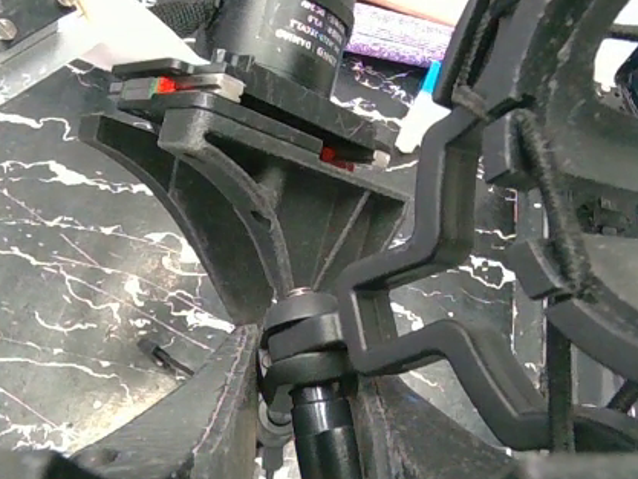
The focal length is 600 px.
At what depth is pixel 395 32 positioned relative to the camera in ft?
1.73

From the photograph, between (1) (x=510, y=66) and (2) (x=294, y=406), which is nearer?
(1) (x=510, y=66)

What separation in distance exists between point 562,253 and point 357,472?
69 millimetres

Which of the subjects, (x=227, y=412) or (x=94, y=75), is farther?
(x=94, y=75)

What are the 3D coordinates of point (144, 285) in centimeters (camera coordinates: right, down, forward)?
(-12.2, 3.2, 41.7)

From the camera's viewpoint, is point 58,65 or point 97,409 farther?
point 97,409

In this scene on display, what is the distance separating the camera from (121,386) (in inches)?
15.16

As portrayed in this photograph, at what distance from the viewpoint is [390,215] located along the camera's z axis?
241 millimetres

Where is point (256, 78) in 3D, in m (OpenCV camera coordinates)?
(-0.020, -0.052, 0.196)

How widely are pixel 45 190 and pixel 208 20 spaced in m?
0.26

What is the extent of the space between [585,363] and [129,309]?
35.2 centimetres

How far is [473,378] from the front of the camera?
0.10m

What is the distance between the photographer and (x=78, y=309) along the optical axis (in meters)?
0.40

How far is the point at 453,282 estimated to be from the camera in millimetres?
476

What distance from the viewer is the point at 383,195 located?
0.764 ft

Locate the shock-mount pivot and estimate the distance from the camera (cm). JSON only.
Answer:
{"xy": [309, 346], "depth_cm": 12.9}

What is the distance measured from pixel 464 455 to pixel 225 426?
0.03 meters

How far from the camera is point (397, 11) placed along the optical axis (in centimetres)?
57.0
